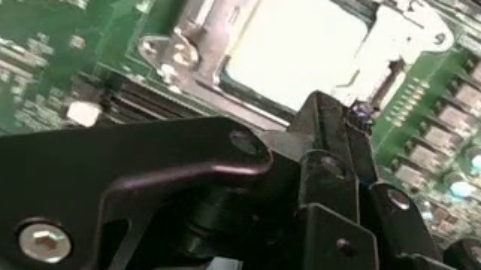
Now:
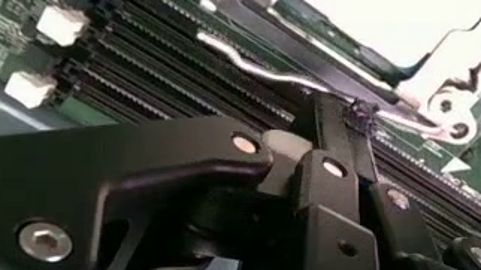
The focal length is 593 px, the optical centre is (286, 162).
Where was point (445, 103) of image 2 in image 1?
hidden
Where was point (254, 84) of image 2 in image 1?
hidden
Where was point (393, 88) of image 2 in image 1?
hidden
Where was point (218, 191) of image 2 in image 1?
on the gripper
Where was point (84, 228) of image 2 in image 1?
on the gripper
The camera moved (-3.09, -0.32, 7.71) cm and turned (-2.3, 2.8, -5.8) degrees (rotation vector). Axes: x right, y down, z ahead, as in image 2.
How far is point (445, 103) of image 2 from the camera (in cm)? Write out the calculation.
Match in image 1: hidden, so can't triangulate
Estimated depth ~ 16.3 cm
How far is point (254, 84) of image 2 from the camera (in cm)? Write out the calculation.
Match in image 1: hidden, so can't triangulate
Estimated depth ~ 16.3 cm
